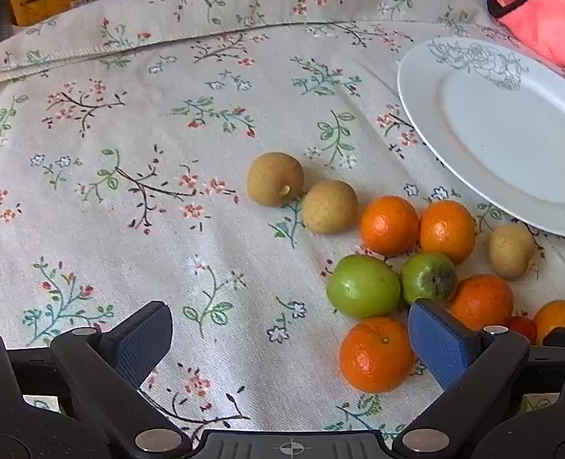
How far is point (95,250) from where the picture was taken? ~21.8 cm
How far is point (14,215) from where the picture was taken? ~22.4 cm
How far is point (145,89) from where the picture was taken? ~28.6 cm
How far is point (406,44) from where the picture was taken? ~34.6 cm
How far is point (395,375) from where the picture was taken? ~17.9 cm
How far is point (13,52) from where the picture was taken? ~27.7 cm
